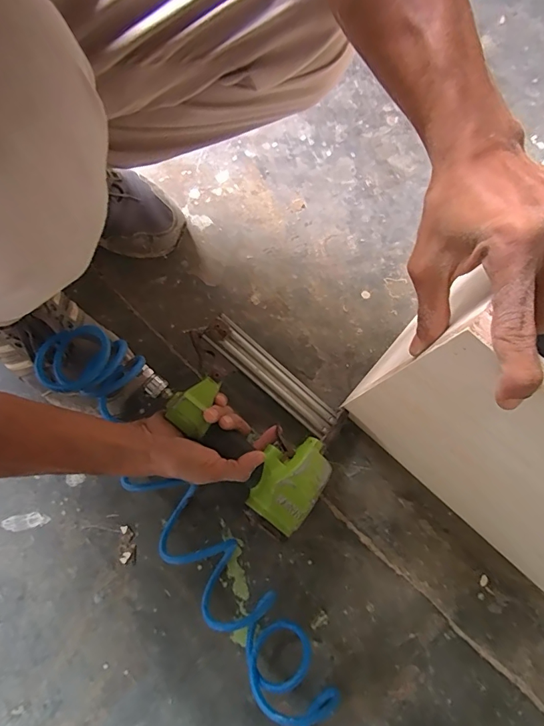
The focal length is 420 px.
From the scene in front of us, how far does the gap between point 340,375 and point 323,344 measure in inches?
1.87

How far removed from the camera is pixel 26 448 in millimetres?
369

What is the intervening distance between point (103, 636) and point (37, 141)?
517 millimetres

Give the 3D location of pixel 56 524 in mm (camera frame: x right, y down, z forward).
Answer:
(-254, 190, 492)

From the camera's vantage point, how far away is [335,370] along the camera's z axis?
55.9 centimetres

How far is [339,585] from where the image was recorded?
1.631ft

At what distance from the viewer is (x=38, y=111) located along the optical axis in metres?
0.15

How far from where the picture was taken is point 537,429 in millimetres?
246

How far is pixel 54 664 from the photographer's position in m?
0.47

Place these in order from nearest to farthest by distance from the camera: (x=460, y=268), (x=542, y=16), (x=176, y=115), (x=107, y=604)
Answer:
1. (x=460, y=268)
2. (x=176, y=115)
3. (x=107, y=604)
4. (x=542, y=16)

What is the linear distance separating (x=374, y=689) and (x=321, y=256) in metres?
0.54

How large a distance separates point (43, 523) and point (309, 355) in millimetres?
383

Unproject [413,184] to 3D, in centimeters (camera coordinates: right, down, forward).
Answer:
(21.3, -26.9, 62.9)

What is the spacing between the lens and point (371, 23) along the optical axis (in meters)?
0.27

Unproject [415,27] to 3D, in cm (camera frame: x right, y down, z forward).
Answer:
(8.7, -20.3, 25.3)

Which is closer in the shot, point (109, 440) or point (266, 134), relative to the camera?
point (109, 440)

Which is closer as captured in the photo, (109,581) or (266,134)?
(109,581)

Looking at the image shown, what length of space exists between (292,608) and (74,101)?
0.52m

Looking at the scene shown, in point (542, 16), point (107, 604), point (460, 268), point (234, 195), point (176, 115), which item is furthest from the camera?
point (542, 16)

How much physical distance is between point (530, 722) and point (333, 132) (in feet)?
2.63

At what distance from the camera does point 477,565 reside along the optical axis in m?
0.51

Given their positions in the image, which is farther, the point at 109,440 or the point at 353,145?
the point at 353,145

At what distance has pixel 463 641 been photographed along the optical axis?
0.49 metres
